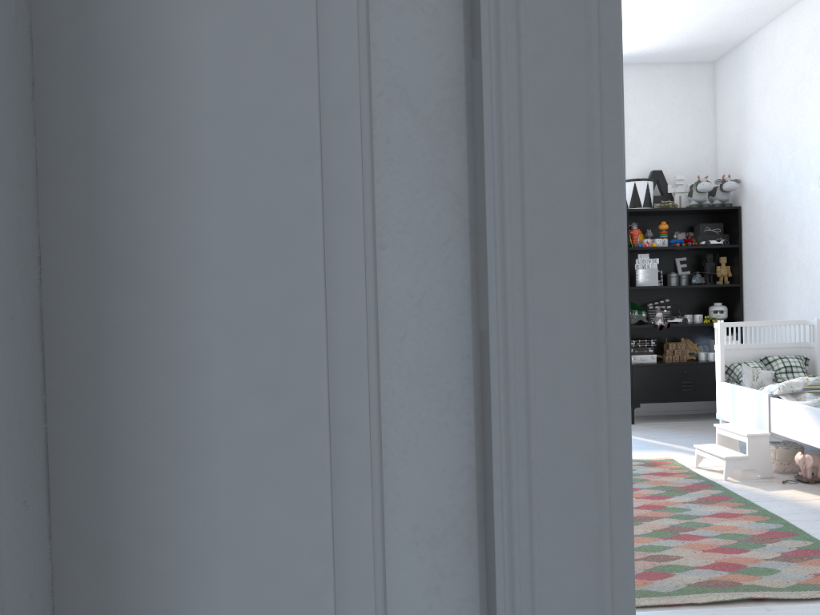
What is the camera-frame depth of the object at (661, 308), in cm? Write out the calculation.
Edge pixels: (647, 318), (673, 318)
Real size across the view ≈ 21.3 cm
Apparent size = 673 - 647 = 26 px
Focal length ≈ 710 px
Distance from the camera = focal length × real size / apparent size = 710 × 21.3 / 26 = 581.7 cm
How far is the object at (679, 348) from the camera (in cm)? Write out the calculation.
Edge pixels: (663, 351), (700, 349)
Real size across the view ≈ 29.8 cm
Apparent size = √((700 - 663)² + (351 - 349)²) = 37 px
Distance from the camera = focal length × real size / apparent size = 710 × 29.8 / 37 = 571.8 cm
